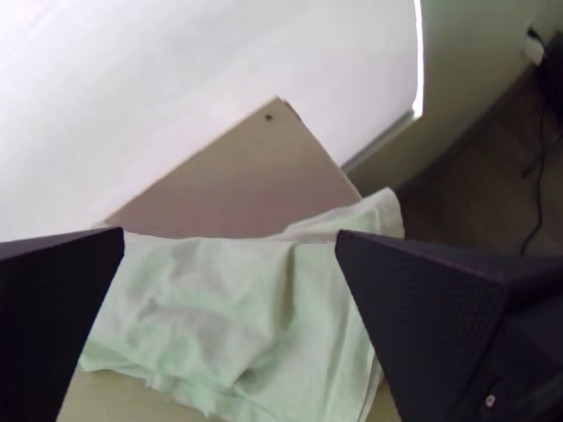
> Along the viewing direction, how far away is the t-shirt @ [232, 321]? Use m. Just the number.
0.219
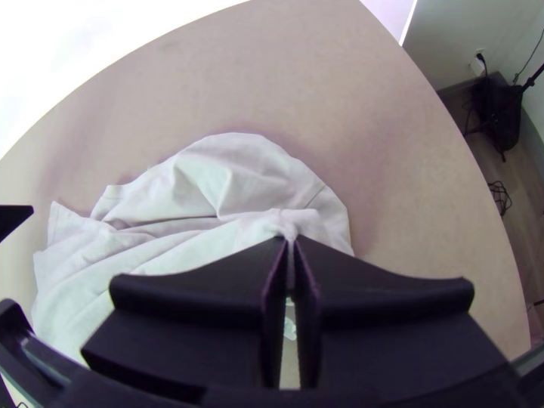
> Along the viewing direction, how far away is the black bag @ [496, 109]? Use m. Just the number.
0.898
